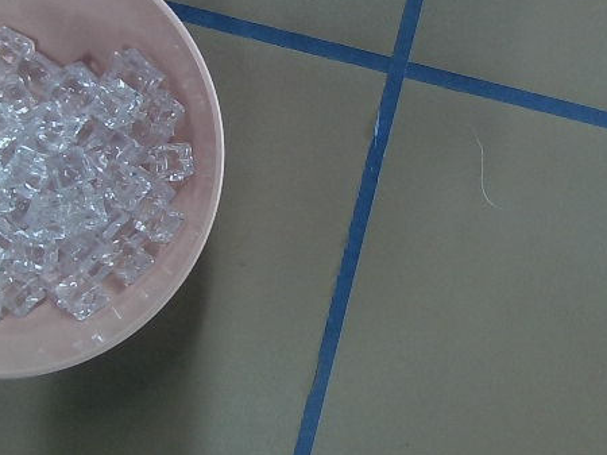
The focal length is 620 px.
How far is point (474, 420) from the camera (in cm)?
37.9
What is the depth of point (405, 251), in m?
0.379
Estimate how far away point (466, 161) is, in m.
0.381
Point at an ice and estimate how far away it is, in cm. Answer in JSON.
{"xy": [41, 172], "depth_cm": 32.4}
